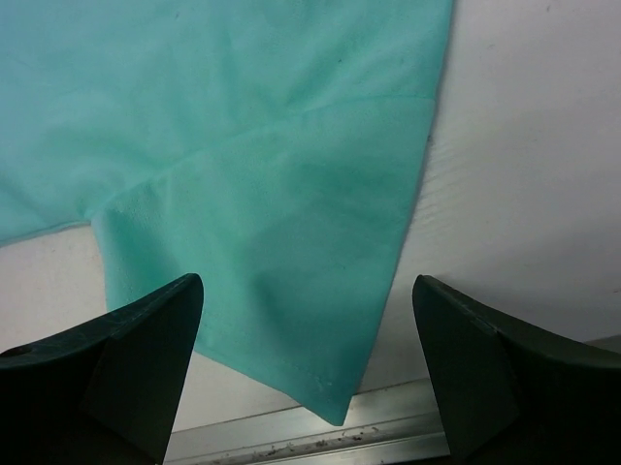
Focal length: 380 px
* **the spot at (462,228) distance from viewpoint:** 0.154 m
* **depth to the spot at (604,206):** 0.138 m
* **the spot at (597,189) depth:** 0.138 m
* **the spot at (524,91) or the spot at (35,289) nearer camera:** The spot at (524,91)
